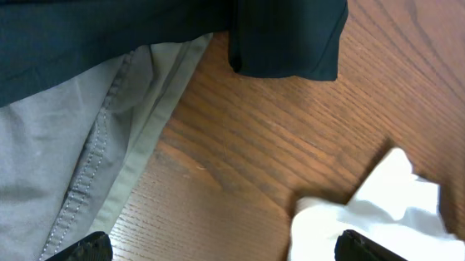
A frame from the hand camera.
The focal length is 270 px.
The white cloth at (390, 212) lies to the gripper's right.
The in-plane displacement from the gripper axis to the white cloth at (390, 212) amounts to 16.9cm right and 10.6cm down.
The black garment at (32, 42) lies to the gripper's left.
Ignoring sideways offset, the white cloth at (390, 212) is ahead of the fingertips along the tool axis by 14.8cm.
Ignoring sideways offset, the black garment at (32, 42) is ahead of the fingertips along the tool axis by 8.0cm.
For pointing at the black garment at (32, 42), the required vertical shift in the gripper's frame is up.
